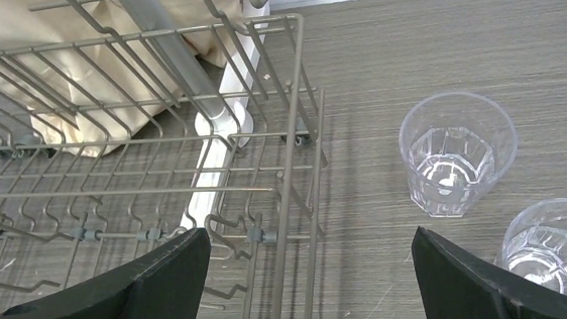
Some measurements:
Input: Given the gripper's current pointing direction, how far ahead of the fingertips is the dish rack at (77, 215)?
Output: About 176 mm.
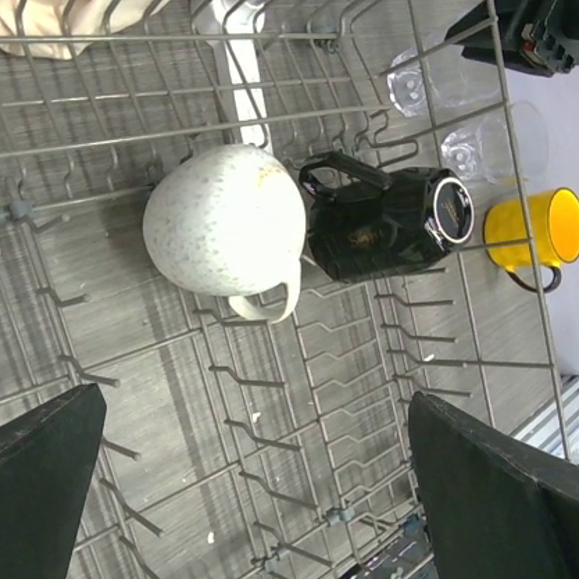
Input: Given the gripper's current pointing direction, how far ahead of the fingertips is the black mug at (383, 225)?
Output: About 230 mm.
